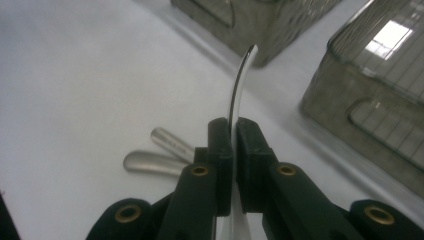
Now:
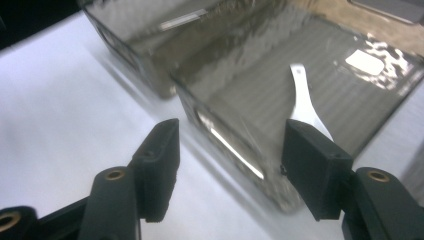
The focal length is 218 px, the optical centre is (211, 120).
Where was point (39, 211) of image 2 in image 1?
[35, 78]
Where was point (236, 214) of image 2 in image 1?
[211, 71]
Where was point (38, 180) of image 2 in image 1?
[31, 56]
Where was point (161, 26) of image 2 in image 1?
out of view
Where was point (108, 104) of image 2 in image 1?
out of view
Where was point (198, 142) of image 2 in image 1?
[180, 21]
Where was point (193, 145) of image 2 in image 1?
[175, 23]
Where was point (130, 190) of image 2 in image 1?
on the gripper
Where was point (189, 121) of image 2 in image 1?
[172, 6]
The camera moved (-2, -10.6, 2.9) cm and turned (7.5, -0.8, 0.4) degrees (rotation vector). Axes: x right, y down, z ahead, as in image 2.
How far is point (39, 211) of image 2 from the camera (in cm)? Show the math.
Same point in image 1: (35, 78)
Lens distortion: small
Corrected for the turn = (35, 78) rotated by (-7.5, 0.8, -0.4) degrees = (43, 109)
Shift in y = 109 - 211 = -102 px
Pixels from centre = 109 - 120 = -11 px
Depth = (focal length · move down - pixels from centre · move ahead) / shift = (218 · (-10.6) - (-11) · 2.9) / (-102) = (-2310.8 - (-31.9)) / (-102) = -2278.9 / (-102) = 22.3 cm
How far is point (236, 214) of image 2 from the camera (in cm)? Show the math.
Same point in image 1: (211, 71)
Lens distortion: small
Corrected for the turn = (211, 71) rotated by (-7.5, 0.8, -0.4) degrees = (214, 100)
Shift in y = 100 - 214 = -114 px
Pixels from centre = 100 - 120 = -20 px
Depth = (focal length · move down - pixels from centre · move ahead) / shift = (218 · (-10.6) - (-20) · 2.9) / (-114) = (-2310.8 - (-58)) / (-114) = -2252.8 / (-114) = 19.8 cm
